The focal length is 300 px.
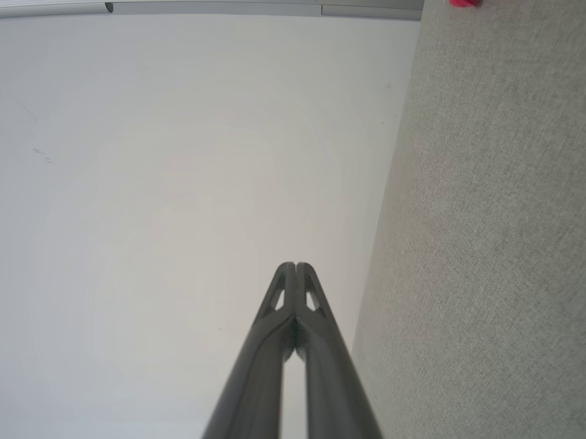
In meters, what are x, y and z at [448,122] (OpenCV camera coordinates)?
(0.122, -0.076, 0.234)

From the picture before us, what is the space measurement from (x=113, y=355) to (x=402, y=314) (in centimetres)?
65.7

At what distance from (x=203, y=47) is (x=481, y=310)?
0.52m

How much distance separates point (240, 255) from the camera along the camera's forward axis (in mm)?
614

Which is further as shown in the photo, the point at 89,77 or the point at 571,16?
the point at 89,77

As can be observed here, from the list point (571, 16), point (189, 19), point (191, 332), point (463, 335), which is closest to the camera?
point (571, 16)

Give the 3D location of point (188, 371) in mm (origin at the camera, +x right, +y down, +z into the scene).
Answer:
(-243, 354, 696)

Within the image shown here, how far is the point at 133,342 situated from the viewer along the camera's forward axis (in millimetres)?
652

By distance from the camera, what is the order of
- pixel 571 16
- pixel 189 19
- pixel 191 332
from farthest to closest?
pixel 191 332
pixel 189 19
pixel 571 16

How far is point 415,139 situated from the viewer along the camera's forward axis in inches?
11.66

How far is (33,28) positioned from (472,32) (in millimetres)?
605

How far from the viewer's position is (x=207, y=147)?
0.54m

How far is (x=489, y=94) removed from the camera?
18.6 centimetres

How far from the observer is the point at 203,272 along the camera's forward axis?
0.62 m

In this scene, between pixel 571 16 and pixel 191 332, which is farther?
pixel 191 332

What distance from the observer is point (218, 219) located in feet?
1.91

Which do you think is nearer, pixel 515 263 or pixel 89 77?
pixel 515 263

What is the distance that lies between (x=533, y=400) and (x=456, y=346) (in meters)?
0.07

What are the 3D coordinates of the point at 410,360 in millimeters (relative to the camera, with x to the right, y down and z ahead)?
(116, 139, 294)

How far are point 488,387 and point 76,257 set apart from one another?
670 millimetres

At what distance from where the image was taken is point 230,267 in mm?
622

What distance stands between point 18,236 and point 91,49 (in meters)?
0.38

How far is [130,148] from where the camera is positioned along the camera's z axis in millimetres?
519
